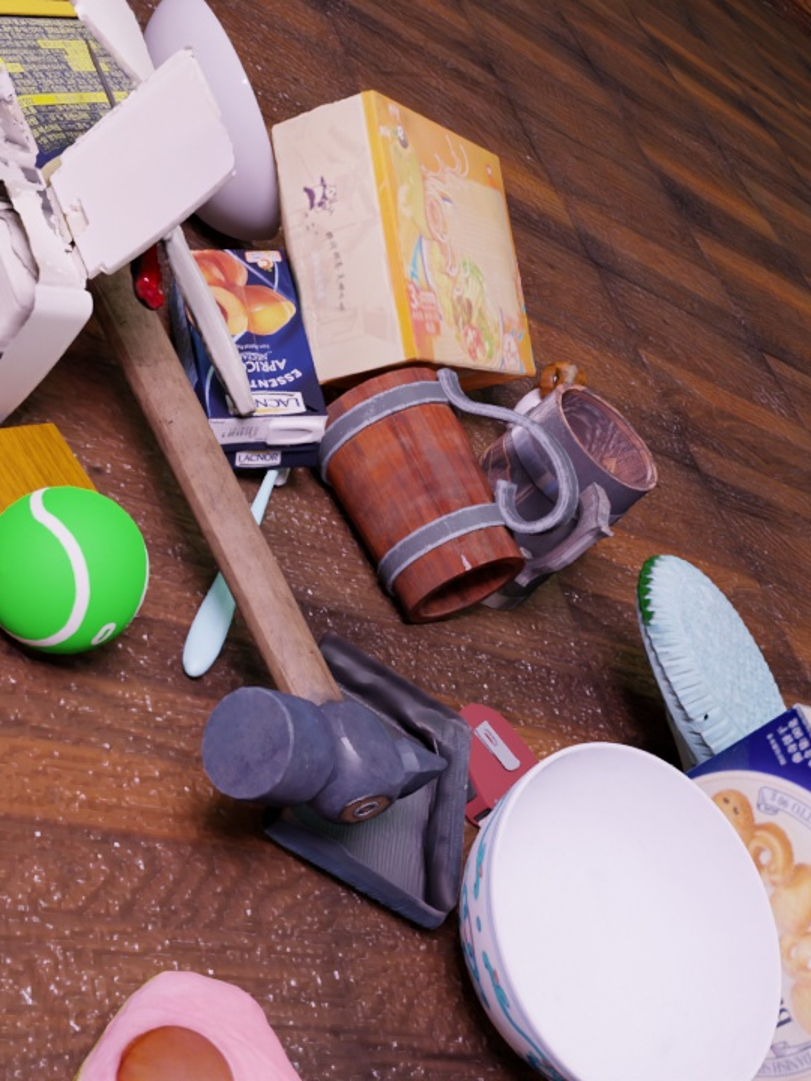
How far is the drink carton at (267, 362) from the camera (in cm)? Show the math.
Edge pixels: (216, 248), (274, 468)
Real size parallel to the image plane ≈ 11.8 cm
Apparent size = √((274 - 216)² + (468 - 248)²) = 228 px
Focal length ≈ 1380 px
Distance from the camera = focal length · real size / apparent size = 1380 · 11.8 / 228 = 71.4 cm
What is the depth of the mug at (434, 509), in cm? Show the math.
Edge pixels: (391, 370), (508, 581)
Real size parallel to the image plane ≈ 12.4 cm
Apparent size = √((508 - 391)² + (581 - 370)²) = 241 px
Distance from the camera = focal length · real size / apparent size = 1380 · 12.4 / 241 = 71.0 cm
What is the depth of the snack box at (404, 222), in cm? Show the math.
Edge pixels: (372, 91), (421, 363)
Real size parallel to the image plane ≈ 16.1 cm
Apparent size = √((421 - 372)² + (363 - 91)²) = 276 px
Distance from the camera = focal length · real size / apparent size = 1380 · 16.1 / 276 = 80.5 cm
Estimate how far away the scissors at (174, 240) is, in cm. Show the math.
Edge pixels: (124, 59), (238, 416)
Real size parallel to the image plane ≈ 17.4 cm
Apparent size = √((238 - 124)² + (416 - 59)²) = 375 px
Distance from the camera = focal length · real size / apparent size = 1380 · 17.4 / 375 = 64.0 cm
